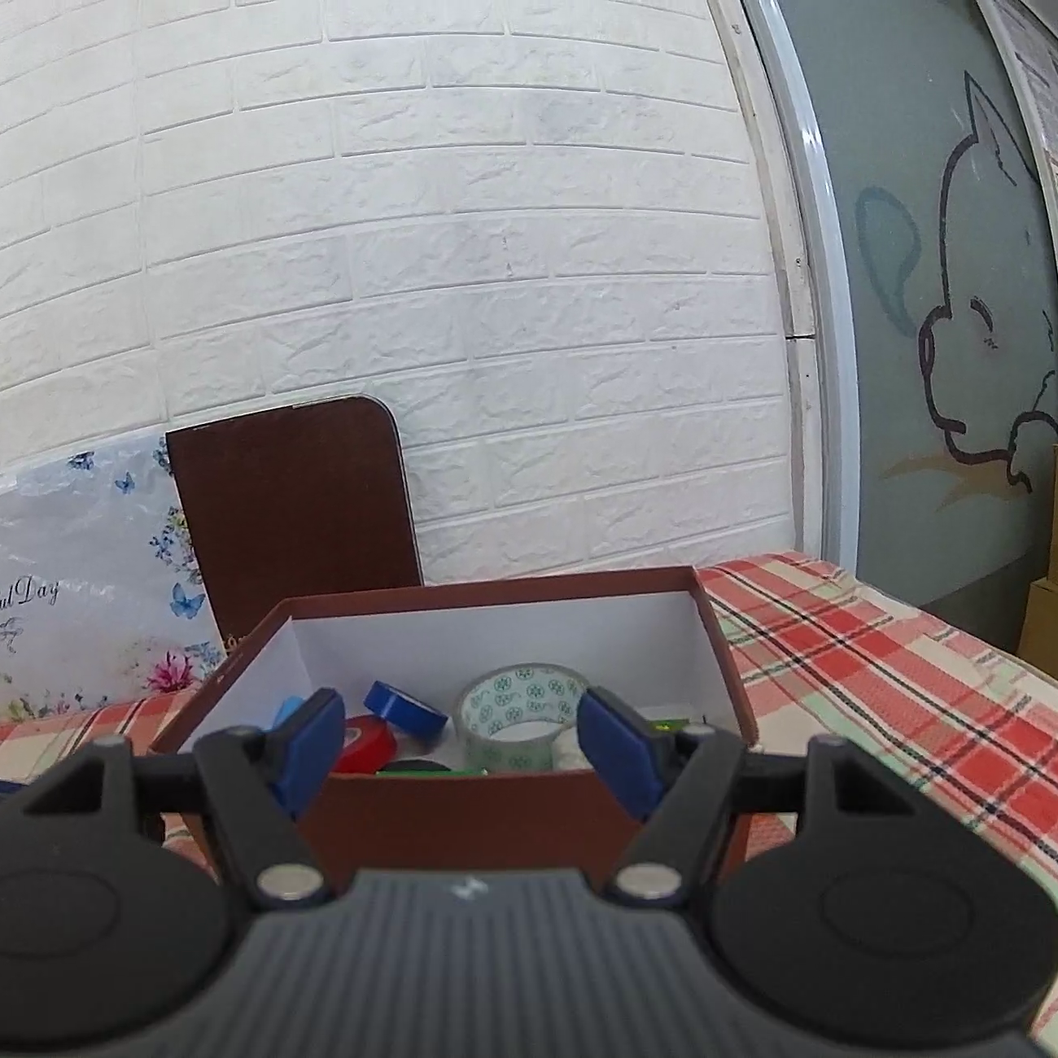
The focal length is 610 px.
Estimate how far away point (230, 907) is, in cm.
5.1
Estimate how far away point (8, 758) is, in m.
0.417
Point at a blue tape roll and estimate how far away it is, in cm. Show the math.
Location: (402, 710)
Endpoints: (368, 693), (440, 731)
Size in pixels = √((440 − 368)² + (731 − 693)²) = 81 px
True size ≈ 5.3 cm
Distance = focal length × true size / size in pixels = 610 × 5.3 / 81 = 39.9 cm
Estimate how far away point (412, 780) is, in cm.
22.0
